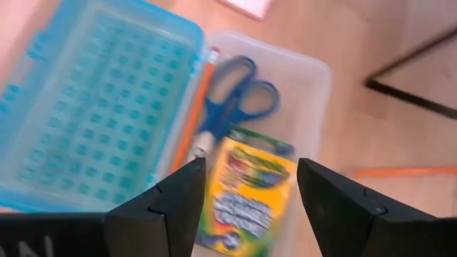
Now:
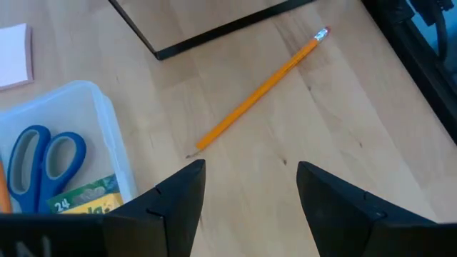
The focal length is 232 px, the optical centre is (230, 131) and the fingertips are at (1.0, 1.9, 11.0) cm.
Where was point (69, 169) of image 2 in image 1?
[256, 112]
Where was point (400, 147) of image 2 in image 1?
out of view
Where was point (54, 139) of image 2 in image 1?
[261, 83]
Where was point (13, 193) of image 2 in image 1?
[207, 97]
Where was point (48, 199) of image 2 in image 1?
[229, 122]
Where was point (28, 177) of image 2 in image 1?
[220, 92]
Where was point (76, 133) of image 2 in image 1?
[278, 91]
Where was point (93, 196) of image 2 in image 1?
[265, 148]
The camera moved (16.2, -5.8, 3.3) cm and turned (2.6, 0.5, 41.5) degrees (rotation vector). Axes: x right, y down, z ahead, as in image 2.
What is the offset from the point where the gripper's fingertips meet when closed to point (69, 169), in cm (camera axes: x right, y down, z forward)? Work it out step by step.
In image 1: (256, 112)
Lens distortion: small
With the camera's turn undone = (256, 112) rotated by (-2.6, -0.5, -41.5) degrees = (239, 110)
Disparity in x = 239 − 69 = 170 px
Pixels from centre = 239 − 230 = 9 px
Depth = (focal length × move right − pixels from centre × move ahead) ÷ disparity = (232 × 16.2 − 9 × 3.3) ÷ 170 = (3758.4 − 29.7) ÷ 170 = 3728.7 ÷ 170 = 21.9 cm
Right of the camera ≈ -15.4 cm
Down from the camera ≈ 3.7 cm
From the fingertips = (right, down, depth) − fingertips = (-15.4, 3.7, 21.9) − (1.0, 1.9, 11.0) = (-16.4, 1.8, 10.9) cm
Between the fingers? no
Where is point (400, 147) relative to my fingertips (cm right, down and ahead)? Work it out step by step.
In image 1: out of view, so can't triangulate
Depth by eye ≈ 20.8 cm
Right of the camera ≈ 15.4 cm
Down from the camera ≈ 1.5 cm
From the fingertips = (right, down, depth) − fingertips = (15.4, 1.5, 20.8) − (1.0, 1.9, 11.0) = (14.4, -0.4, 9.8) cm
Between the fingers? no
